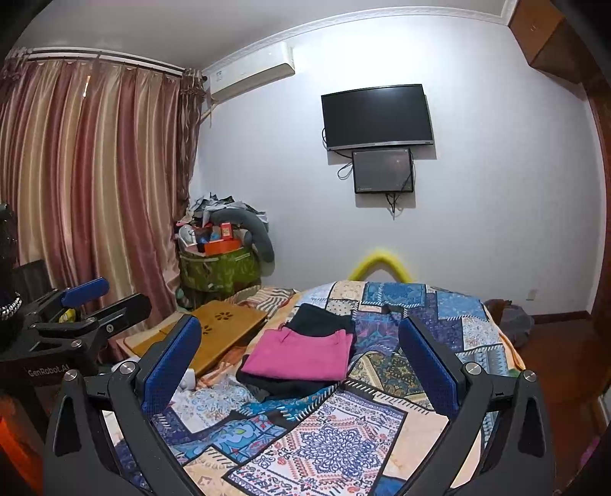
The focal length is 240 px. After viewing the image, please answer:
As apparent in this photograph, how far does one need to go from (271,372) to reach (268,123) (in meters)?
1.84

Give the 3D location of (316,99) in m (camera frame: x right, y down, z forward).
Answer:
(0.142, -1.167, 1.510)

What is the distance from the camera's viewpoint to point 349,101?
4.432 feet

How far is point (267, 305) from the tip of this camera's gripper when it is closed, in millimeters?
1018

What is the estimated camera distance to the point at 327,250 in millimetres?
1764

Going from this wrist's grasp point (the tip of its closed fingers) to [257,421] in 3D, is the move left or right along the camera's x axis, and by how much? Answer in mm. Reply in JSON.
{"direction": "left", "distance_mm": 69}

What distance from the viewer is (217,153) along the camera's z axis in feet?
6.64

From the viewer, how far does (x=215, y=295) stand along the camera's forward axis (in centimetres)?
177.9

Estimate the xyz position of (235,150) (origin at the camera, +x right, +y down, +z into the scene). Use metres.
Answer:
(-0.562, -0.922, 1.931)

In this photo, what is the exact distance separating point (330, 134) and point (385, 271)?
40.64 inches

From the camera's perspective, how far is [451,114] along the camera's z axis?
1.12m

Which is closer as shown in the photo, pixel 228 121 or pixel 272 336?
pixel 272 336

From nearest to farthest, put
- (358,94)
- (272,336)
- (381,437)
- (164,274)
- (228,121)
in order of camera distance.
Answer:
(381,437)
(272,336)
(358,94)
(164,274)
(228,121)

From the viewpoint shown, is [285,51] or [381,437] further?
[285,51]

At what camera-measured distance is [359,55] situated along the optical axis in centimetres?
126.2

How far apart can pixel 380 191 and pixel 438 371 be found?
1499 mm

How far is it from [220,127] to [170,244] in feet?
3.91

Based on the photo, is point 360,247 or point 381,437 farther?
point 360,247

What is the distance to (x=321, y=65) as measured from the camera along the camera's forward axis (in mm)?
1408

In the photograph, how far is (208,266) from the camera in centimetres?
168.4

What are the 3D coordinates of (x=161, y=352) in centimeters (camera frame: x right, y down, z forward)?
(-5.8, 4.3, 8.3)

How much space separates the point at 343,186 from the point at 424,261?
2.556 feet

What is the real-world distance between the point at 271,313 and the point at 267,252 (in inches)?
36.07

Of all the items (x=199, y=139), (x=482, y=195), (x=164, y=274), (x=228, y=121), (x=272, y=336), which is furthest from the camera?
(x=199, y=139)

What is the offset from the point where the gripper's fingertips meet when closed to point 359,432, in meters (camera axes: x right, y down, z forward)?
(0.110, 0.284, 0.192)

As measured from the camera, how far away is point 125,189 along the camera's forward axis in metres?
1.39

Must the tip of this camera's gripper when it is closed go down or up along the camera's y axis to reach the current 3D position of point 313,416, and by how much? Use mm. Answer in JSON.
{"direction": "down", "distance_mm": 270}
